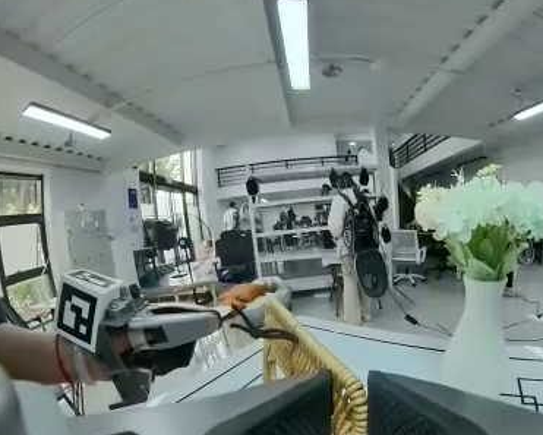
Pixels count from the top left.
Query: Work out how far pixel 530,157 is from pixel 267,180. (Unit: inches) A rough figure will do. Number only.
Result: 202
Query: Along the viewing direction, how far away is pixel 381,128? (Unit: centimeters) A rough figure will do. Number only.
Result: 346
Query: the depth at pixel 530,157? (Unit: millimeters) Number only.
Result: 2449
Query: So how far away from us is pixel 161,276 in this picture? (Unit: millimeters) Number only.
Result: 5337
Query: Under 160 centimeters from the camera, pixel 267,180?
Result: No
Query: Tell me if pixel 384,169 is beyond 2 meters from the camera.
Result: Yes
